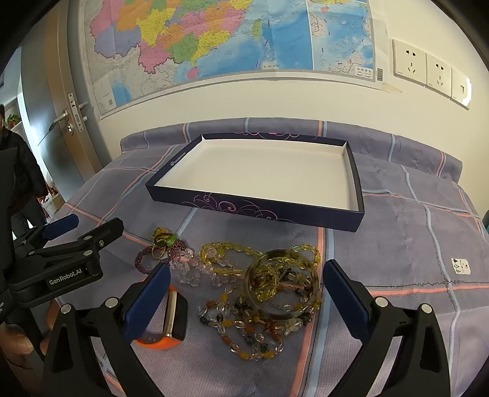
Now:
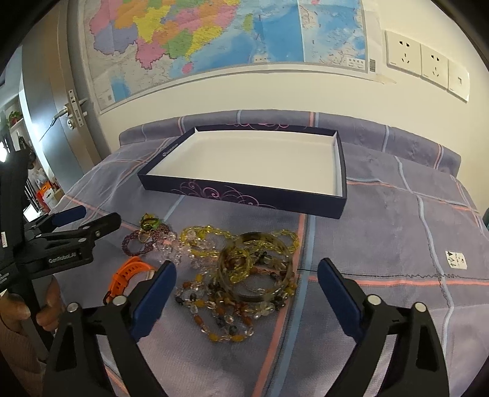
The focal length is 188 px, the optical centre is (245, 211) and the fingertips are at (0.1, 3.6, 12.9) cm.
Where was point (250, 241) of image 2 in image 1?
[274, 258]
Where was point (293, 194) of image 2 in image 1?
[312, 209]
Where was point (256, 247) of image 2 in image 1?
[280, 264]
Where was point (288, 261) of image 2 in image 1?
[314, 277]
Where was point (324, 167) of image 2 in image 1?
[336, 179]
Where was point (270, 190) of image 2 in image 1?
[288, 205]
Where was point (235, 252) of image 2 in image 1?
[260, 269]
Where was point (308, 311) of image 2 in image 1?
[333, 323]
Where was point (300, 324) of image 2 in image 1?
[326, 337]
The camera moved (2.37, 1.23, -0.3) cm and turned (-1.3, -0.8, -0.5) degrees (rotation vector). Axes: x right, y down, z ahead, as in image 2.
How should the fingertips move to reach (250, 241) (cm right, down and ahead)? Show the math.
In image 1: (274, 258)
Lens distortion: small
With the camera's turn undone = (274, 258) rotated by (1.3, 0.8, 0.5) degrees = (276, 254)
Parallax in x = 276 - 250 = 26 px
Pixels from centre = 276 - 245 = 31 px
Depth = (focal length × move right - pixels from centre × move ahead) / parallax = (188 × 2.37 - 31 × (-0.3)) / 26 = (445.56 - (-9.3)) / 26 = 454.86 / 26 = 17.5 cm
Right of the camera = (x - centre x) × depth / focal length = (250 - 245) × 17.5 / 188 = 0.5 cm
Down from the camera = (y - centre y) × depth / focal length = (241 - 211) × 17.5 / 188 = 2.8 cm
Offset = (right, down, depth) - fingertips = (0.5, 2.8, 17.5) - (0.1, 3.6, 12.9) = (0.4, -0.8, 4.6) cm
If I closed now, would that point be between the fingertips? no
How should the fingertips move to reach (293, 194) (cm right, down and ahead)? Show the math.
In image 1: (312, 209)
Lens distortion: too large to triangulate
Depth by eye ≈ 18.6 cm
Right of the camera ≈ 4.9 cm
Down from the camera ≈ -1.7 cm
Offset = (right, down, depth) - fingertips = (4.9, -1.7, 18.6) - (0.1, 3.6, 12.9) = (4.8, -5.3, 5.7) cm
If I closed now, would that point be between the fingertips? no
